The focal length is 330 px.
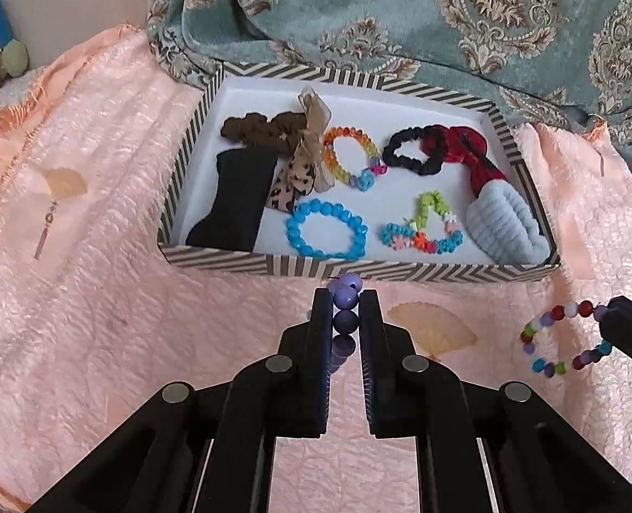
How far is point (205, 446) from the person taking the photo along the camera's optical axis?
7.1 centimetres

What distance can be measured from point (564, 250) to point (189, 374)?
0.374 m

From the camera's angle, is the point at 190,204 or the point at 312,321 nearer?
the point at 312,321

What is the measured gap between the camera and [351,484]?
0.589ft

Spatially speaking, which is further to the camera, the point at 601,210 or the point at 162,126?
the point at 601,210

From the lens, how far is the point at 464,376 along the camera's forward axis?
0.727ft

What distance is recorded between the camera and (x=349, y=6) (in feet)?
1.105

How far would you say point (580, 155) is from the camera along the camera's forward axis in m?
0.381

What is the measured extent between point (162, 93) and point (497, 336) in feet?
1.419

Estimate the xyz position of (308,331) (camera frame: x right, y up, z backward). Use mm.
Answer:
(-2, -23, -98)

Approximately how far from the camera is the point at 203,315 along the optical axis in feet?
0.734

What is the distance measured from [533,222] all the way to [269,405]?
10.45 inches

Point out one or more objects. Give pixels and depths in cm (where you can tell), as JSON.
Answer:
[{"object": "flower bracelet", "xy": [423, 230]}, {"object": "striped box", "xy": [360, 266]}, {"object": "pale blue scrunchie", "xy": [507, 220], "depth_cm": 24.1}, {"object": "purple bead bracelet", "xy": [345, 295]}, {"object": "blue bracelet", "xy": [325, 230]}, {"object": "rainbow bracelet", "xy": [350, 160]}]

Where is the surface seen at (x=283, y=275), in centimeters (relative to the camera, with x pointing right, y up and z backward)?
(-2.4, -1.4, -24.7)

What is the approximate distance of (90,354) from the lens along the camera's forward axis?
0.186 metres

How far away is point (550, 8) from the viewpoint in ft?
0.932

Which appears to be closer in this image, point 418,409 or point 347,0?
point 418,409

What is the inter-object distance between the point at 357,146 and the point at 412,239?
115mm
